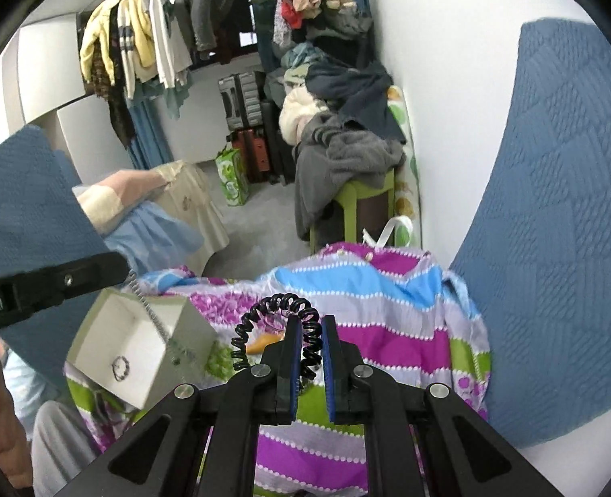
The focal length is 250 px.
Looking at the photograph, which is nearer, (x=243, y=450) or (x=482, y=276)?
(x=243, y=450)

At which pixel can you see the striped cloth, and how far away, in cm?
(390, 336), 35.9 cm

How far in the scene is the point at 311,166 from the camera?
0.773 metres

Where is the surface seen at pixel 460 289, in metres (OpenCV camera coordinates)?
(0.237, 0.061, 0.321)

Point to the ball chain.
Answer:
[151, 314]

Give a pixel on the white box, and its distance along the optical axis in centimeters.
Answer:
(189, 332), 31.7 centimeters

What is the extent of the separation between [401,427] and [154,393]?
0.999ft

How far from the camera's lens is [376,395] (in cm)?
6.4

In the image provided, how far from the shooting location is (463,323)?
0.982 feet

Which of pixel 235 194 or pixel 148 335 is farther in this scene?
pixel 235 194

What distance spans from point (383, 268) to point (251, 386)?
0.427 m

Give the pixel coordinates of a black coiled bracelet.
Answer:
(270,308)

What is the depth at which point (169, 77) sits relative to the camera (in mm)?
902

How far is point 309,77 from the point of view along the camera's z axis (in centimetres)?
94.7

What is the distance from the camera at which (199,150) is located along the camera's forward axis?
7.359 feet

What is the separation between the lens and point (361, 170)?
0.657 metres

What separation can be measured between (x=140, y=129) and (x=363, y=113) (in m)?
2.268

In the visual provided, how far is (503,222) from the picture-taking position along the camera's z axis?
0.839 ft

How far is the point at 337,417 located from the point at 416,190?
0.886 meters

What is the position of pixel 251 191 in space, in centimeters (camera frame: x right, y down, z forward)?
(-39.0, -41.4, 173.6)

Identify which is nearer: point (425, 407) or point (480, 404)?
point (425, 407)
